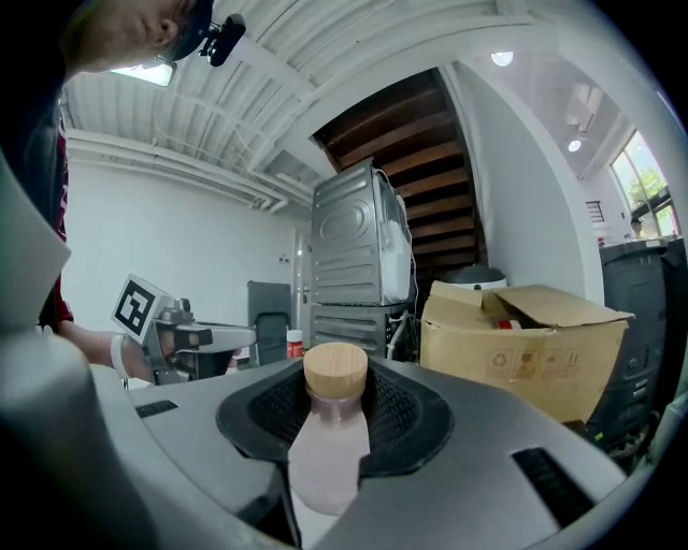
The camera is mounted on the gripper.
Measured in 3D, the distance from point x=423, y=135 to point x=208, y=190 is 2.53 meters.
Ranking point x=270, y=186 and point x=391, y=131 by depth, the farther comes out as point x=270, y=186.
The distance from the camera to point x=229, y=226 is 1.85 meters.
Between point x=208, y=190 and point x=423, y=135, the lens is nearest to point x=423, y=135.
From the lens, point x=258, y=353 is about 1.72 meters away.
Point x=220, y=256 appears at a camera distance of 1.74 meters.
